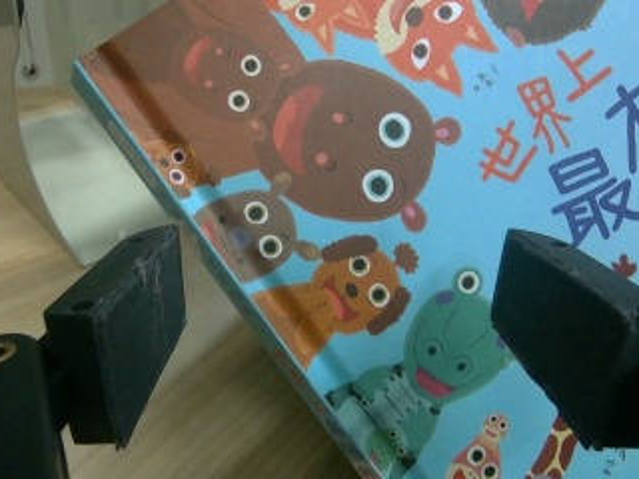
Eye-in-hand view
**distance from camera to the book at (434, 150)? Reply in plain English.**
The distance between the lens and the book at (434, 150) is 12.7 cm.

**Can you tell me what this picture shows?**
Two black gripper fingers are positioned around a light blue children's book with cartoon animals and Chinese characters on its cover, above a wood-grain surface.

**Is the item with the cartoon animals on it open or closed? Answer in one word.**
Closed

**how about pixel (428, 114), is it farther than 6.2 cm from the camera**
Yes

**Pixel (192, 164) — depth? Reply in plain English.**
The range from the camera to pixel (192, 164) is 13.2 cm.

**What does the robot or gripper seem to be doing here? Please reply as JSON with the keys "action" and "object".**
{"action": "reaching to grasp", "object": "illustrated children's book"}

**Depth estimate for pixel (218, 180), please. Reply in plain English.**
The distance from the camera to pixel (218, 180) is 13.3 cm.

